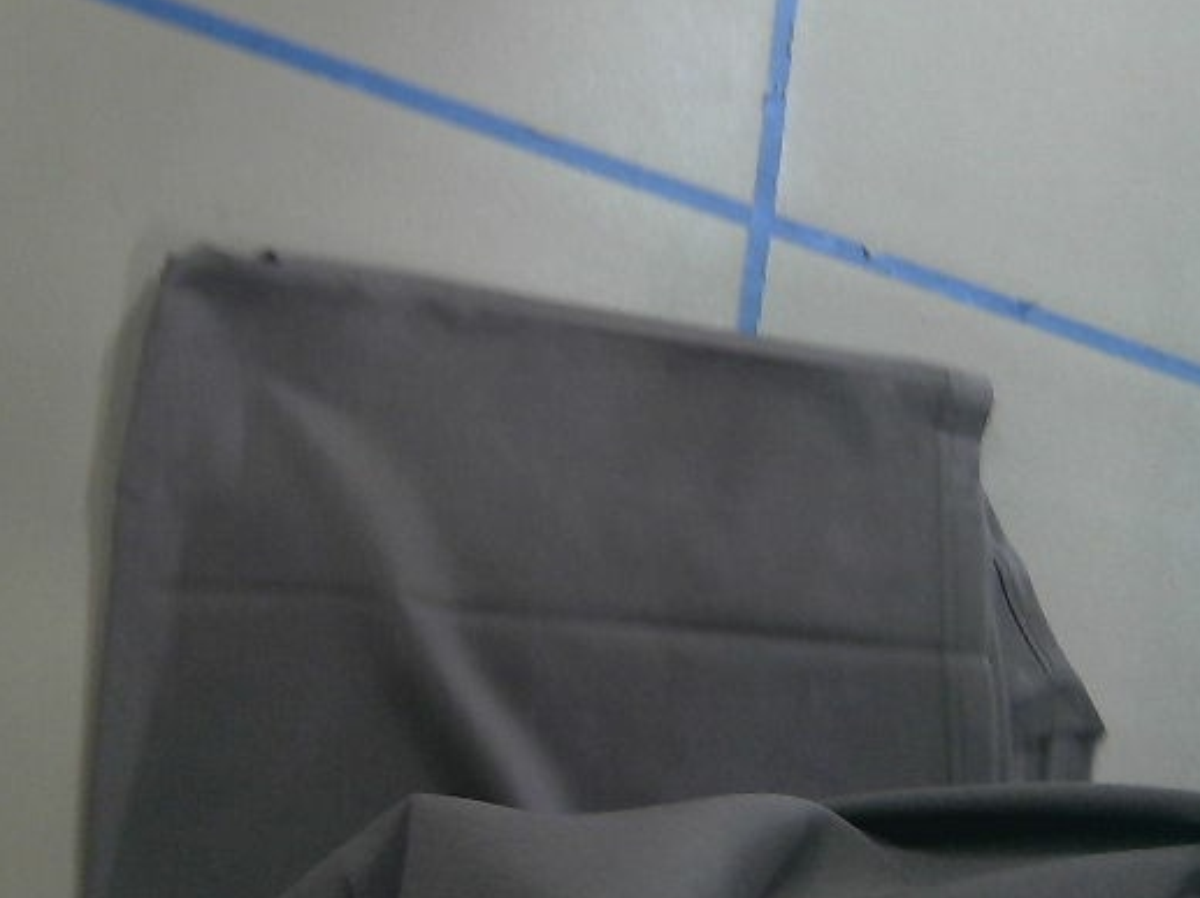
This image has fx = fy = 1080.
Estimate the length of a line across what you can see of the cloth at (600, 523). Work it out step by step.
Physical span: about 34.0 cm
Edges: (106, 638), (981, 436)
Span in the image = sqrt((981 - 106)^2 + (638 - 436)^2) = 898 px
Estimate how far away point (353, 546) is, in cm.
35.6
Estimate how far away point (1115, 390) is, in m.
0.47
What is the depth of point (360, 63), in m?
0.40
